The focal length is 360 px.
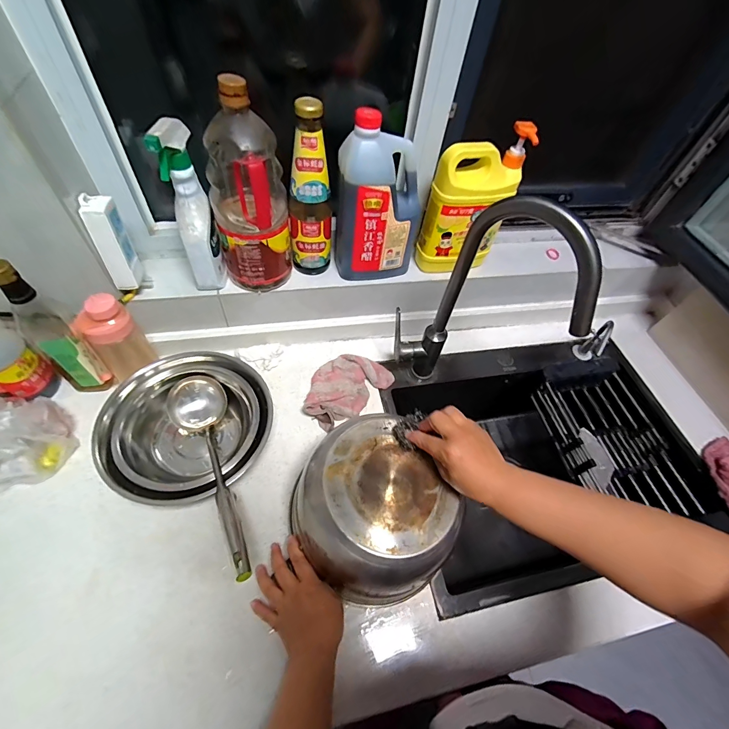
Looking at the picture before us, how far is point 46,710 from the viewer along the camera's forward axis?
42.0 centimetres

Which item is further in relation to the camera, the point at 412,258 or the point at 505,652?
the point at 412,258

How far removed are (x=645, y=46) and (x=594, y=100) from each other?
10.8cm

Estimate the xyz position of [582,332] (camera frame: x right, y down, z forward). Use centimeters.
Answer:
(26.2, -3.9, 43.3)

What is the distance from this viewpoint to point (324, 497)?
1.422 feet

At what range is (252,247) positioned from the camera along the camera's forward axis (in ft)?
1.845

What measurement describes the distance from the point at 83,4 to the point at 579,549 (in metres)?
2.229

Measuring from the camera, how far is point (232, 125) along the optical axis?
457 millimetres

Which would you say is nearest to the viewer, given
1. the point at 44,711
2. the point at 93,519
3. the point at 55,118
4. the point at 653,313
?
the point at 44,711

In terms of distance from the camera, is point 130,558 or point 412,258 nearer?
point 130,558

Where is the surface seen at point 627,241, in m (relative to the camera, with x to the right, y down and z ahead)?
(0.585, -0.275, 0.803)

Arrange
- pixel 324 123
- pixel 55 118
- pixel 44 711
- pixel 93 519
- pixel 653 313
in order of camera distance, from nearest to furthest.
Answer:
pixel 44 711 < pixel 55 118 < pixel 93 519 < pixel 324 123 < pixel 653 313

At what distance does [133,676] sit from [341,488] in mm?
350

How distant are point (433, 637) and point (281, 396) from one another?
0.443 meters

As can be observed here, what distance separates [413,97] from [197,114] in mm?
355

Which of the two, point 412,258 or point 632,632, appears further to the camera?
point 412,258

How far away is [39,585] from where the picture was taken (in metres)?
0.485

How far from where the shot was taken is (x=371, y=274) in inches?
26.75

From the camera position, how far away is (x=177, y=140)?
0.474 meters

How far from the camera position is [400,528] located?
1.387ft

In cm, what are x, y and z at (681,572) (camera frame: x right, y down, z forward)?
(25.7, 16.9, 29.2)

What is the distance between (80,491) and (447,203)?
0.733m

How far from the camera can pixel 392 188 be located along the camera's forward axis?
21.63 inches
